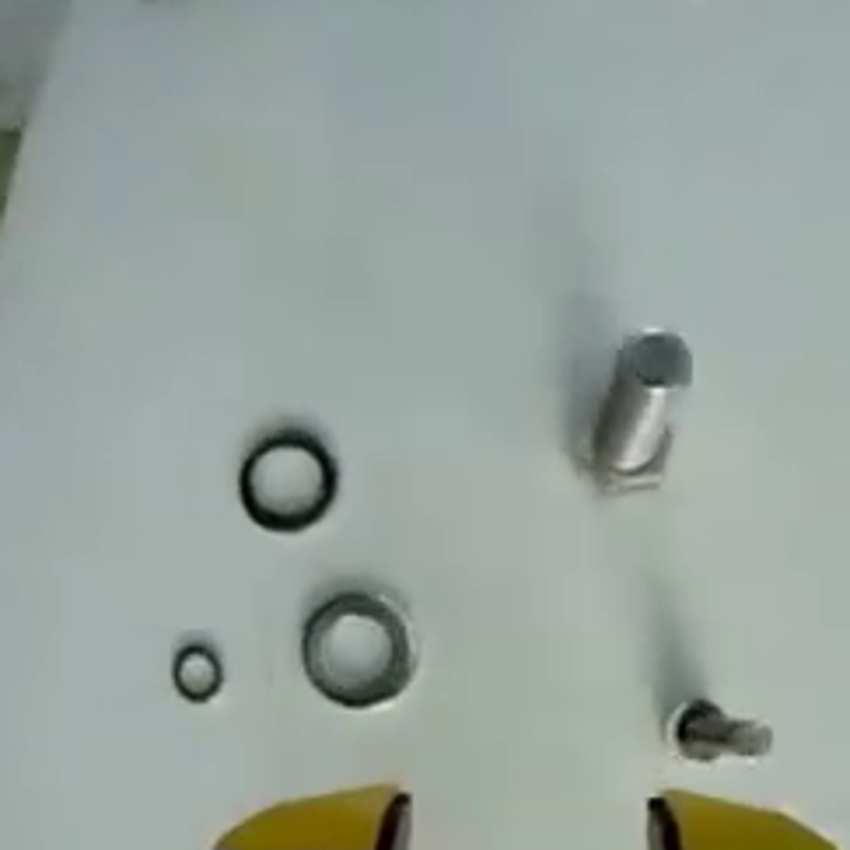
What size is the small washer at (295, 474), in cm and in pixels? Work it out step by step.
Physical size: about 3.4 cm
Endpoints: (252, 518), (324, 446)
Size in pixels = sqrt((324 - 252)^2 + (518 - 446)^2) = 102 px
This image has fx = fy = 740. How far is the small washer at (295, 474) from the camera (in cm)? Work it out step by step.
Depth = focal length * physical size / size in pixels = 740 * 3.4 / 102 = 24.7 cm
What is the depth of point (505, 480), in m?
0.237
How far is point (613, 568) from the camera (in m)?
0.229
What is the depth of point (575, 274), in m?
0.261
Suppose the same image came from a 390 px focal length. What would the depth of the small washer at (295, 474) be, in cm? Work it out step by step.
Depth = focal length * physical size / size in pixels = 390 * 3.4 / 102 = 13.0 cm
